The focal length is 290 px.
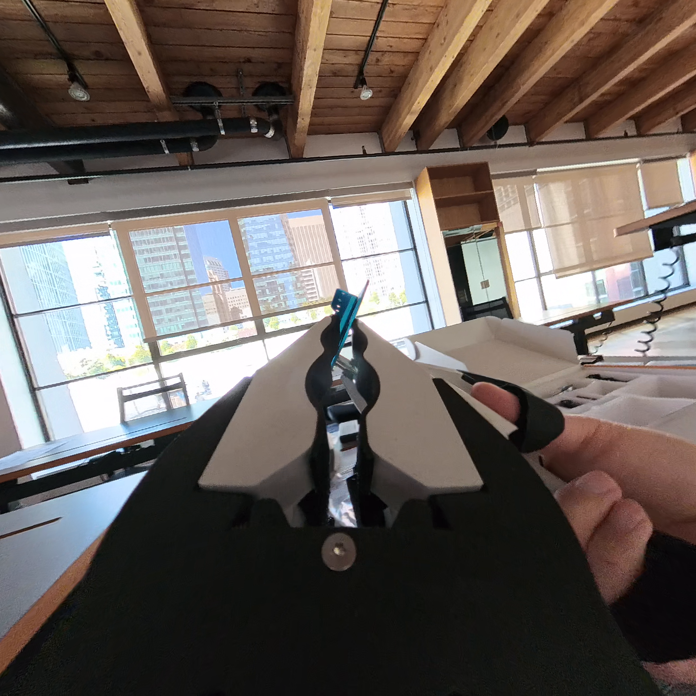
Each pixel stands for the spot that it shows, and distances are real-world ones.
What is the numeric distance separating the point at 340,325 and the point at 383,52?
148.50 inches

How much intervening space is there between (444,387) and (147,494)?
0.266ft

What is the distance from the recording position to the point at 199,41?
2268mm

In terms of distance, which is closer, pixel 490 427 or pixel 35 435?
pixel 490 427

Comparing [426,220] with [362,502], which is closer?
[362,502]

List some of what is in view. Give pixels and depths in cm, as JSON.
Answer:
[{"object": "white foam tray", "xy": [508, 344], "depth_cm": 93.3}, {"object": "blue round metal plate", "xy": [346, 309], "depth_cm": 13.7}]

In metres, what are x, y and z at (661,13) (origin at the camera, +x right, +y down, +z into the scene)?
(3.130, -3.344, 2.917)

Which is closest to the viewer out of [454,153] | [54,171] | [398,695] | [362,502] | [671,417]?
[398,695]

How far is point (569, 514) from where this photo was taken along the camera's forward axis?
0.11 m

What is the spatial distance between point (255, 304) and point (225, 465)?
3884 mm

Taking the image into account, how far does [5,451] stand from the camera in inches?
109.74

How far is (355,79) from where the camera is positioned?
2.95 m

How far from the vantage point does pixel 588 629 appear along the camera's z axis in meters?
0.04

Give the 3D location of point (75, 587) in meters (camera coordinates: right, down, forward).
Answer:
(-0.411, 0.361, 0.441)

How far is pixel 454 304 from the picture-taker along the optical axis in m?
3.78

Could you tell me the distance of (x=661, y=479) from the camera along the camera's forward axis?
120mm

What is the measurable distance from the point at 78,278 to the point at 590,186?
7.46 metres

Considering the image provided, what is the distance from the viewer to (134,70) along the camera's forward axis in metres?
2.38
